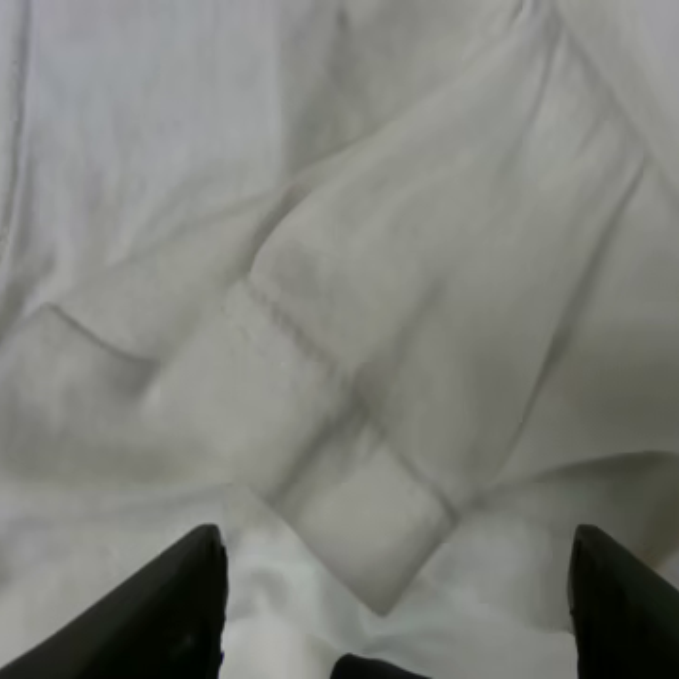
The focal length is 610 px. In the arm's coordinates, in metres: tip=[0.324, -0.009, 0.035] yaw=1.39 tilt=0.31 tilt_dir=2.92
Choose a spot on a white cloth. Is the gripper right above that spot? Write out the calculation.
White cloth: at (398, 283)
Going straight down, the gripper lands at: (395, 455)
Gap right in the image ~ 0.000 m
Gap up in the image ~ 0.040 m
Image right, in the arm's axes = (cos(yaw), sin(yaw)) = (cos(1.39), sin(1.39)) = (0.180, 0.984)
Image up, in the arm's axes = (-sin(yaw), cos(yaw)) = (-0.984, 0.180)
Move = gap right * image right + gap up * image up = 0.000 * (0.180, 0.984) + 0.040 * (-0.984, 0.180) = (-0.039, 0.007) m
Goal = tip + move = (0.324, -0.009) + (-0.039, 0.007) = (0.285, -0.002) m
Length of the move = sqrt((-0.039)**2 + 0.007**2) = 0.040 m
Lined up (within 0.02 m)? 0.040 >= 0.02, so no
